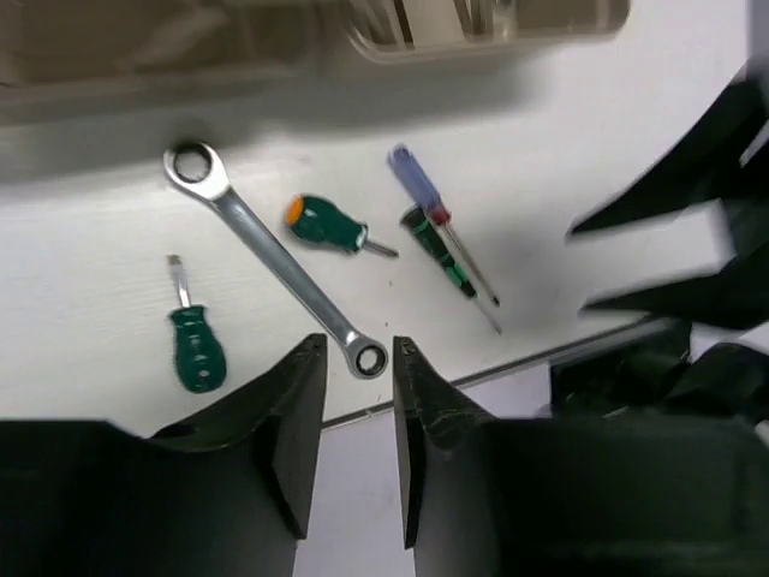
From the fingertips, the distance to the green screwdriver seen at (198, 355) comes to 21 centimeters.
